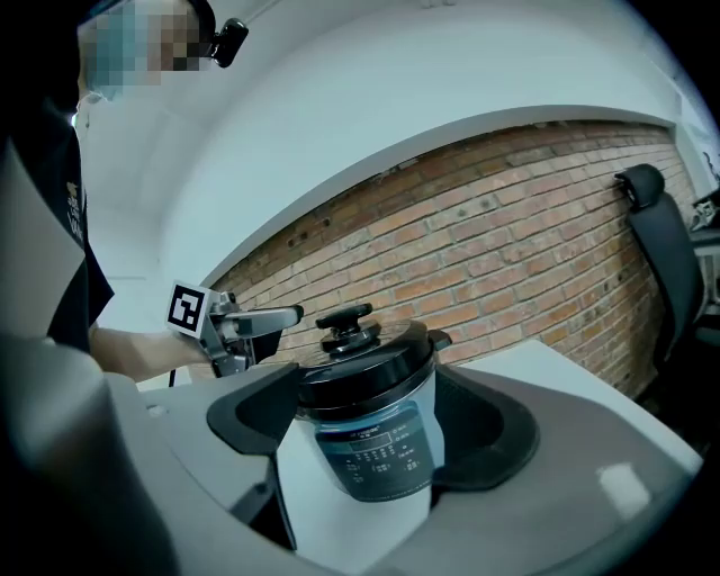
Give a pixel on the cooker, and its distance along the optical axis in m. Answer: column 366, row 423, 0.140 m
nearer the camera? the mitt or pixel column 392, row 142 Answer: Mitt not visible.
